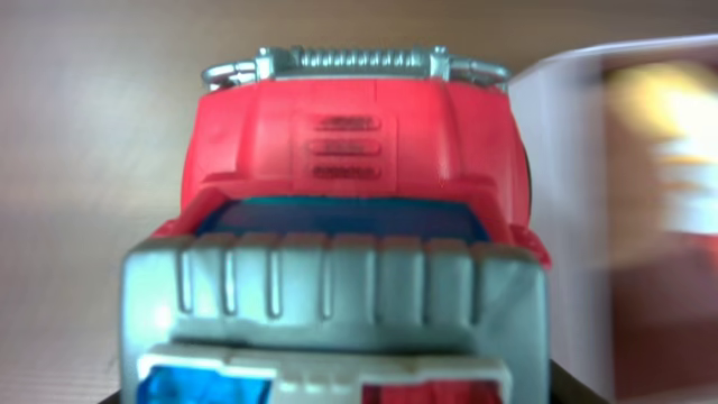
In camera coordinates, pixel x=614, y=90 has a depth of 9.7 inches.
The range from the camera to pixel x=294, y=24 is 9.4 inches.
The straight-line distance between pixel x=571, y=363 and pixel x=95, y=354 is 13.3 inches.
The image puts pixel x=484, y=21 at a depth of 9.7 inches.
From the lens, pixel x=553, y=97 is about 9.9 inches away.
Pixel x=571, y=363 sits 10.5 inches from the camera.
